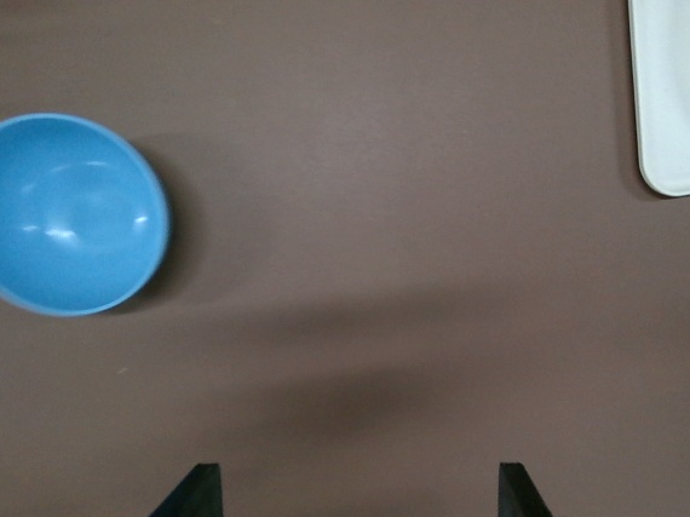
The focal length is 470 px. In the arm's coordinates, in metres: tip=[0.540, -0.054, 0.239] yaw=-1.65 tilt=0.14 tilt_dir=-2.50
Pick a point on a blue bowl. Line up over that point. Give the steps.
Blue bowl: at (85, 214)
Where the gripper would land: (353, 317)
Offset right in the picture ~ -0.200 m
Offset up in the picture ~ 0.091 m
Picture right, in the arm's axes = (cos(yaw), sin(yaw)) = (cos(-1.65), sin(-1.65)) = (-0.079, -0.997)
Picture up, in the arm's axes = (-sin(yaw), cos(yaw)) = (0.997, -0.079)
Move = offset right * picture right + offset up * picture up = -0.200 * (-0.079, -0.997) + 0.091 * (0.997, -0.079) = (0.107, 0.192) m
Target = tip + move = (0.540, -0.054) + (0.107, 0.192) = (0.647, 0.138) m
Length of the move = sqrt(0.107**2 + 0.192**2) = 0.220 m
Lined up to begin with (within 0.02 m)? 0.220 >= 0.02, so no
